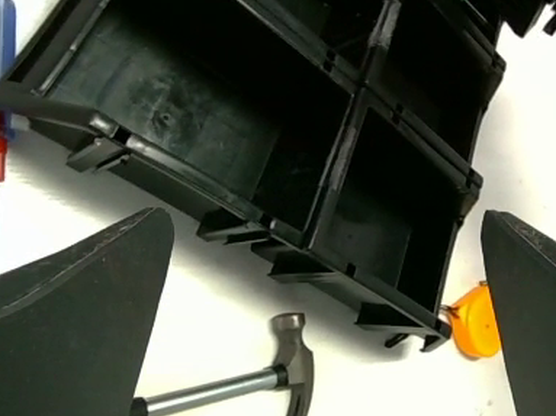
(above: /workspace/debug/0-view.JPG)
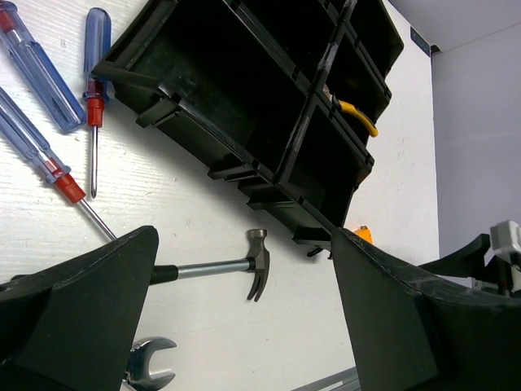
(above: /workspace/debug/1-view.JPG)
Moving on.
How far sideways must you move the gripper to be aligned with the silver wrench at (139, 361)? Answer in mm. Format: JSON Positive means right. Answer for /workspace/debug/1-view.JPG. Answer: {"right_mm": -96}
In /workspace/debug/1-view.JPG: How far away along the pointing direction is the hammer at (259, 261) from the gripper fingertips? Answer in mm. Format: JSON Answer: {"result_mm": 94}
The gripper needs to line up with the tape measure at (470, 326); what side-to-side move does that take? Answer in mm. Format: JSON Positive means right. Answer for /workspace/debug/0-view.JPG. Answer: {"right_mm": 116}
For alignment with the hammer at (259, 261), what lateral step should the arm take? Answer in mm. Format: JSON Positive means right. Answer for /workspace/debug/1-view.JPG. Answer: {"right_mm": 10}
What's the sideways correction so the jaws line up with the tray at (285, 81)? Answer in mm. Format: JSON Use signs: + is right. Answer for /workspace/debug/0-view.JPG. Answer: {"right_mm": -36}
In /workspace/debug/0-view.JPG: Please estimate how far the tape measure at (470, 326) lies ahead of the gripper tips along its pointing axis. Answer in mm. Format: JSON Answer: {"result_mm": 122}
